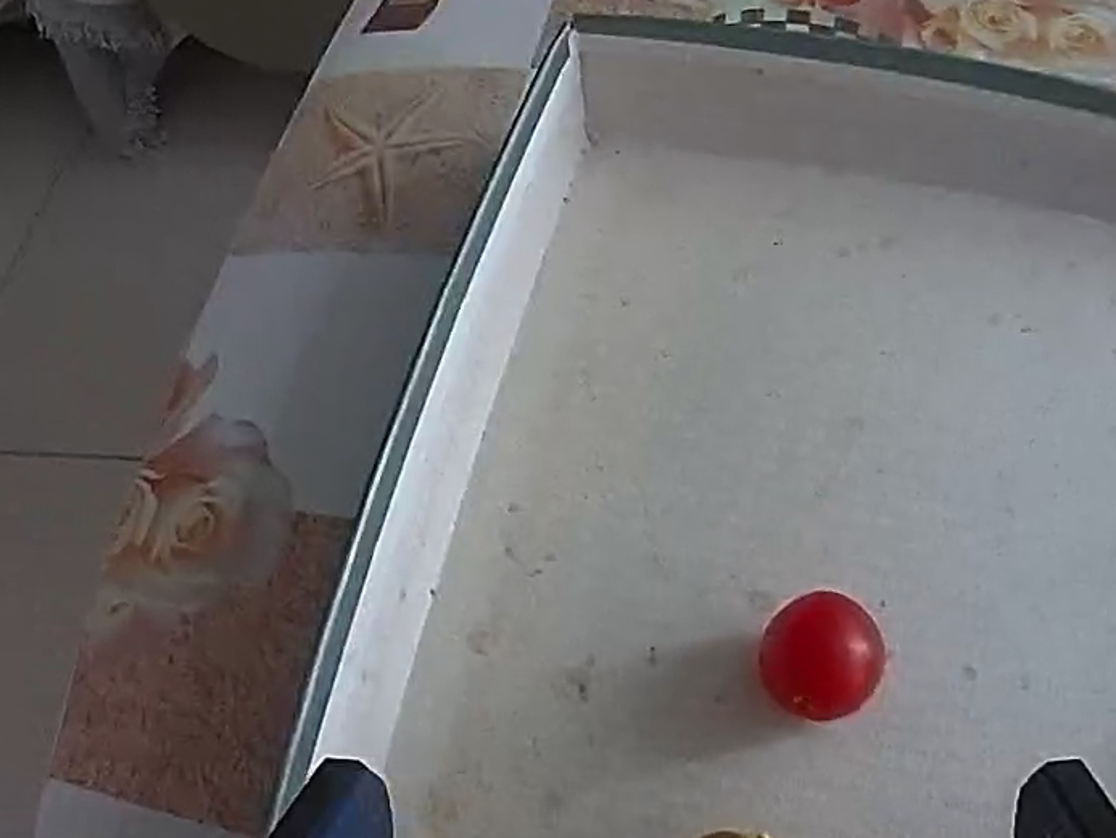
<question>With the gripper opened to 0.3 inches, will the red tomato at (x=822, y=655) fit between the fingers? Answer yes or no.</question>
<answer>No</answer>
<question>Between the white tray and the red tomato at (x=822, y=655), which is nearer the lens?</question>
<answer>The red tomato</answer>
